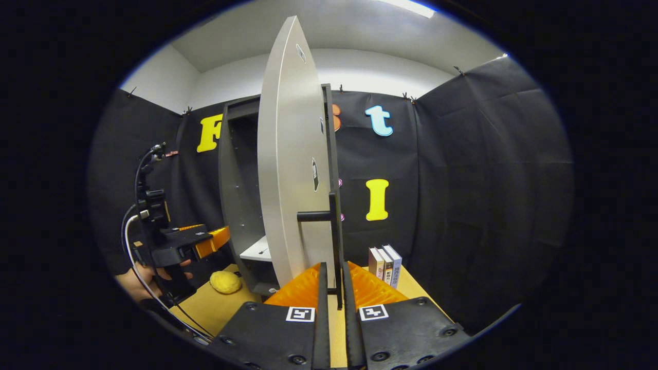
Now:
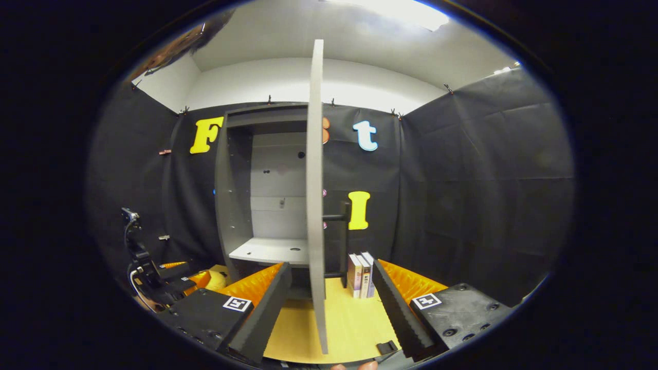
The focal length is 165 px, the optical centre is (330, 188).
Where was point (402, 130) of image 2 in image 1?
[417, 114]
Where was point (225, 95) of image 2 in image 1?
[228, 92]
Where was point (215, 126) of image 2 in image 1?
[219, 122]
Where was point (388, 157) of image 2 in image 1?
[404, 142]
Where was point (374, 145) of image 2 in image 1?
[389, 130]
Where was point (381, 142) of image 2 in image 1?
[396, 126]
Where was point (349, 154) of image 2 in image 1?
[363, 140]
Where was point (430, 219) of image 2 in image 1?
[453, 207]
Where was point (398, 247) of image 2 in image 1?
[420, 238]
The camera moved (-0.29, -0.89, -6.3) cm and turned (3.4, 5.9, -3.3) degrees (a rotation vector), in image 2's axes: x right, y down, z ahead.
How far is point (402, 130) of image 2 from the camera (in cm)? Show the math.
In image 1: (417, 114)
Lens distortion: too large to triangulate
Depth ≈ 124.5 cm
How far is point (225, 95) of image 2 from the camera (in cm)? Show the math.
In image 1: (228, 92)
Lens distortion: too large to triangulate
Depth ≈ 91.3 cm
